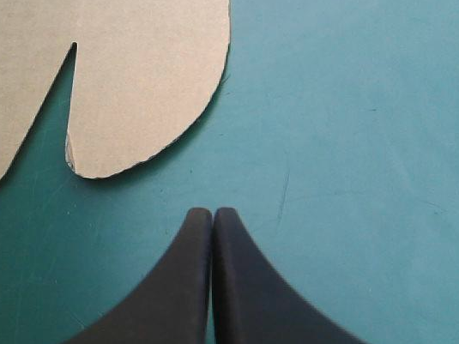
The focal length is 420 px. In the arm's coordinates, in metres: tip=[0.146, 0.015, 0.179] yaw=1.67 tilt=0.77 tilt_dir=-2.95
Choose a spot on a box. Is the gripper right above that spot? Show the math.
Box: pixel (62, 9)
Going straight down, the gripper lands at: (225, 269)
Error right in the image ≈ -0.109 m
Error up in the image ≈ 0.166 m
Image right, in the arm's axes = (cos(yaw), sin(yaw)) = (cos(1.67), sin(1.67)) = (-0.099, 0.995)
Image up, in the arm's axes = (-sin(yaw), cos(yaw)) = (-0.995, -0.099)
Move = error right * image right + error up * image up = -0.109 * (-0.099, 0.995) + 0.166 * (-0.995, -0.099) = (-0.154, -0.125) m
Target = tip + move = (0.146, 0.015) + (-0.154, -0.125) = (-0.008, -0.110) m
Length of the move = sqrt((-0.154)^2 + (-0.125)^2) = 0.198 m
Lined up (within 0.02 m)? 0.198 >= 0.02, so no
